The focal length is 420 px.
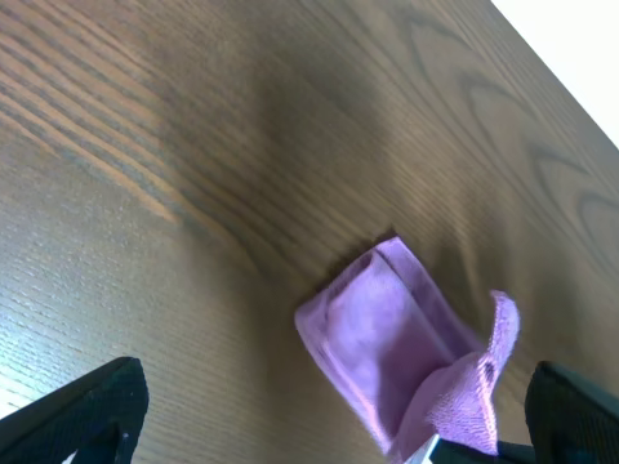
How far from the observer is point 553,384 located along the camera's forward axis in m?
0.082

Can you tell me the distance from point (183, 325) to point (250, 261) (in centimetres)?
6.0

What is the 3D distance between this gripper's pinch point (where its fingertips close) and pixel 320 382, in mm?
229

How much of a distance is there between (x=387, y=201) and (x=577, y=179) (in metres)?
0.268

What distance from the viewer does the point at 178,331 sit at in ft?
0.887

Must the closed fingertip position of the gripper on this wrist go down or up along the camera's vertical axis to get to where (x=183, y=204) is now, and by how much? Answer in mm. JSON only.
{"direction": "up", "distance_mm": 52}

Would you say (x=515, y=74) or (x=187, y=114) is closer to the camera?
(x=187, y=114)

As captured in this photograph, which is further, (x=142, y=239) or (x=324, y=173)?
(x=324, y=173)

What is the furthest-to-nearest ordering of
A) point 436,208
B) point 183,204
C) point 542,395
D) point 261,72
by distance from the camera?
point 436,208, point 261,72, point 183,204, point 542,395

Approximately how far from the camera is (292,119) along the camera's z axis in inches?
12.25

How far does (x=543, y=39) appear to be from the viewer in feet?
1.416

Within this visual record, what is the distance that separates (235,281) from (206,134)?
0.330 ft

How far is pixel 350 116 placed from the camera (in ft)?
1.092

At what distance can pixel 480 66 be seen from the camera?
0.399 m

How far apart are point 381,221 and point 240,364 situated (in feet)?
0.505

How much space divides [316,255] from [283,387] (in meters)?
0.097

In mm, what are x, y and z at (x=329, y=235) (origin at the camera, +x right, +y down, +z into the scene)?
(16, 2, 320)

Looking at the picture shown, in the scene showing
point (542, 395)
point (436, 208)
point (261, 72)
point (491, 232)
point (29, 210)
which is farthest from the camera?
point (491, 232)

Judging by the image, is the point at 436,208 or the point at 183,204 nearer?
the point at 183,204

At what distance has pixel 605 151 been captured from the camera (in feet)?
1.594

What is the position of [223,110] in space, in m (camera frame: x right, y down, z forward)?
(-0.058, -0.083, 0.290)

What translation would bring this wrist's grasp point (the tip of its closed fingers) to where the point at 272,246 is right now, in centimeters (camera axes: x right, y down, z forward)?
(-3.0, -2.3, 20.5)

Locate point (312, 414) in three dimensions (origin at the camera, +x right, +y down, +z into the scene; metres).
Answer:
(0.003, 0.134, 0.307)

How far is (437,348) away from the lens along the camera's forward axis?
33.8 cm

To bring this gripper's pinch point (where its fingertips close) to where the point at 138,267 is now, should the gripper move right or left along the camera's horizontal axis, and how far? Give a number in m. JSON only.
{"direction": "left", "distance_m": 0.109}

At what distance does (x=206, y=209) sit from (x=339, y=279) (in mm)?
110

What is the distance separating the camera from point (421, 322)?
1.100ft
